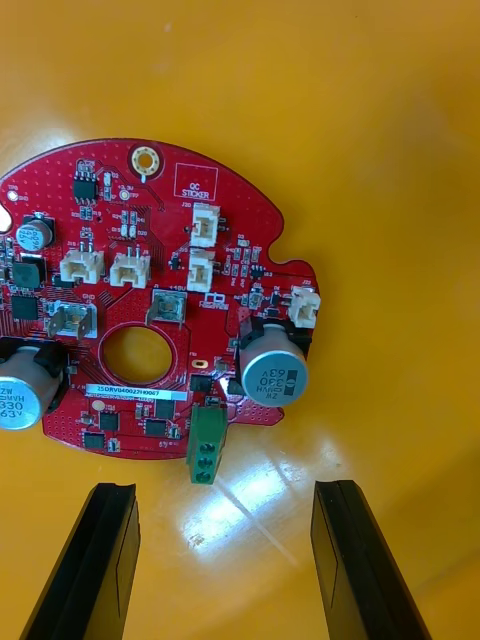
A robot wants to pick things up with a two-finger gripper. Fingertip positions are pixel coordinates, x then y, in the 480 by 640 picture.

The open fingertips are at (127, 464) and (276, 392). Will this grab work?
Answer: No

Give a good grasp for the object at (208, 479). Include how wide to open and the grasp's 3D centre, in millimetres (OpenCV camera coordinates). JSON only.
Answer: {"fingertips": [[149, 428], [257, 441]], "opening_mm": 31, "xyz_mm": [-8, 36, 113]}

